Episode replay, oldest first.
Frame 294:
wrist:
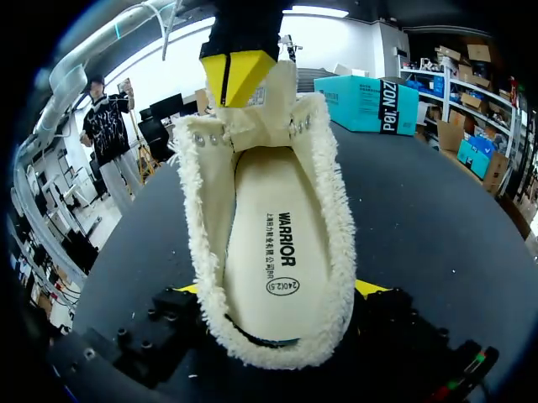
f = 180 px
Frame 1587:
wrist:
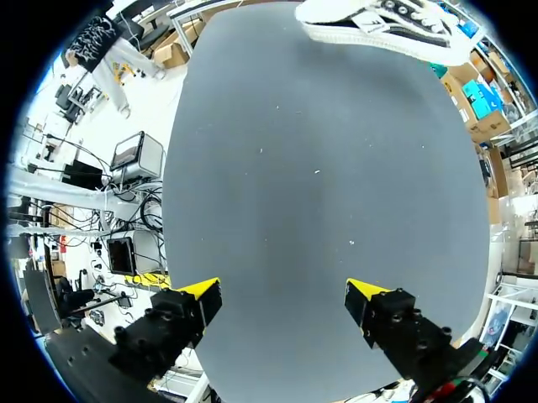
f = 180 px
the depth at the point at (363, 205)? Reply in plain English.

That's 8.2 in.

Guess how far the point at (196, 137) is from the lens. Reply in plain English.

It's 8.7 in away.

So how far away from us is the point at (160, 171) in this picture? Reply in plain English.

Close to 34.3 in.

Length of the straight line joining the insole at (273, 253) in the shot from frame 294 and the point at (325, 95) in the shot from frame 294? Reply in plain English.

Somewhere around 22.3 in.

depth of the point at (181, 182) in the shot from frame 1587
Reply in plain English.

I'd estimate 8.4 in.

